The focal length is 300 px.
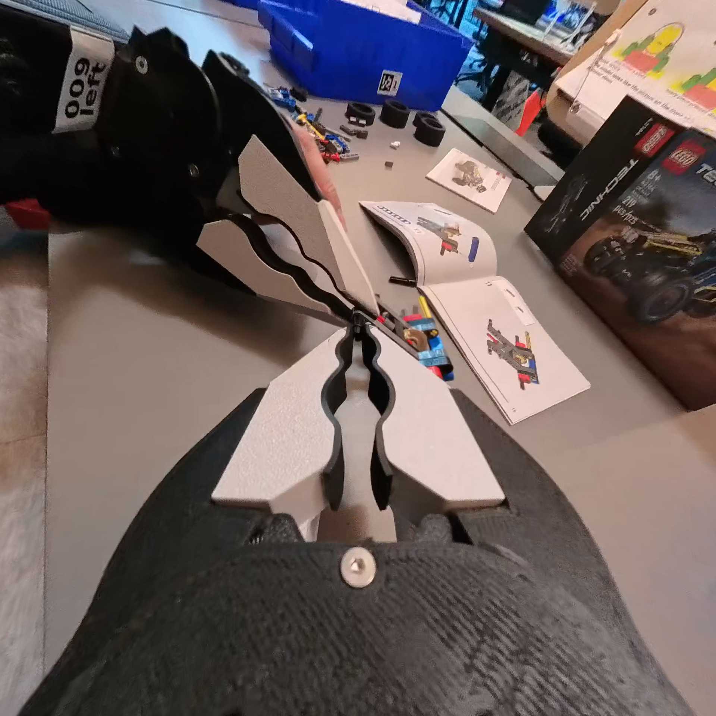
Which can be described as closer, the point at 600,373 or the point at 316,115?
the point at 600,373

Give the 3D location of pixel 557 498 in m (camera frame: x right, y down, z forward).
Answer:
(0.043, 0.030, 0.064)

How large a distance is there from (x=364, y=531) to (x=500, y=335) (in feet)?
0.636

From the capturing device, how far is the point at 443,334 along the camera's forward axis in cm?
24.5

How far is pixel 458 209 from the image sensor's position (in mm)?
377

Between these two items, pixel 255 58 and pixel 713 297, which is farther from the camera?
pixel 255 58

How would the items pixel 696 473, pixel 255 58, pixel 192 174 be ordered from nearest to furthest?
pixel 192 174 → pixel 696 473 → pixel 255 58

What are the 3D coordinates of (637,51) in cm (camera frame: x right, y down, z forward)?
(32.6, -35.7, 35.0)

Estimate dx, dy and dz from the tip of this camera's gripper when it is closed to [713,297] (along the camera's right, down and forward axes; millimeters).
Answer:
(288, -35, 91)

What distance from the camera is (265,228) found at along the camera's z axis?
25.9 centimetres

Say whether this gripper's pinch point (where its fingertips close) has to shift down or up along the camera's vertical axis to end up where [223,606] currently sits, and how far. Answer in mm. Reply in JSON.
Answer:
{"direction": "down", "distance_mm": 52}

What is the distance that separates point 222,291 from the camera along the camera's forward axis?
21.1cm

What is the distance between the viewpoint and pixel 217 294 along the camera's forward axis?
0.682 feet

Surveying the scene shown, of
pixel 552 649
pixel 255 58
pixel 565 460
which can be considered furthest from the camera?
pixel 255 58

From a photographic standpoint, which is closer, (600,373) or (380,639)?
(380,639)

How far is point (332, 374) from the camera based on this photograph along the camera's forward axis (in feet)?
0.331

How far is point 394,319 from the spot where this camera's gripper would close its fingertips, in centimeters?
4.6

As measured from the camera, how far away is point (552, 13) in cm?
353.7

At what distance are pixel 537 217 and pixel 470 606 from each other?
0.431m

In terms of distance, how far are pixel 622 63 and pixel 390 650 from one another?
0.590 metres

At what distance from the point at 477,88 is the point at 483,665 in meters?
4.718

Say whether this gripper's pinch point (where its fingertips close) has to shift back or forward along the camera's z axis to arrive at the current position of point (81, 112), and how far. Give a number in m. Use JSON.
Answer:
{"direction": "back", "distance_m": 0.023}

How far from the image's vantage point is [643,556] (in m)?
0.182

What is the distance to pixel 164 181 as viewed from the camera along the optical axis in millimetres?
150

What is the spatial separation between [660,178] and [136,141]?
1.277 ft

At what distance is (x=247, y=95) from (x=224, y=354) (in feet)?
0.423

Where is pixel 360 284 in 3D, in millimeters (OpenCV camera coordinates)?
(1, -39, 160)
